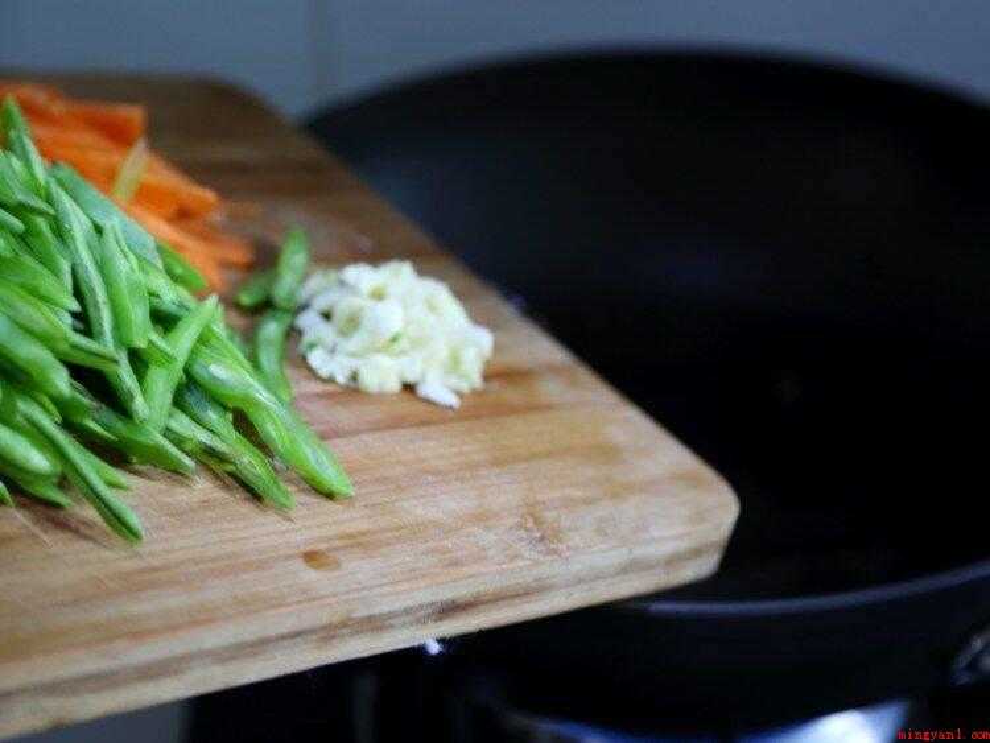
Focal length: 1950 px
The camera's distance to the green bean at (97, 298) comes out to 421 millimeters.
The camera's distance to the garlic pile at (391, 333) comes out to 464 millimeters.
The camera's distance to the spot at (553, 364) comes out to 494 millimeters.
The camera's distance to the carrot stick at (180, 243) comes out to 496 millimeters.
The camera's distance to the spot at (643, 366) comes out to 643 millimeters.
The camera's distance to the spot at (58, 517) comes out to 402 millimeters.
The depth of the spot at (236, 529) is 409 millimeters.
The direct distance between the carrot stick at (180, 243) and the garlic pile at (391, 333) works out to 68 millimeters.
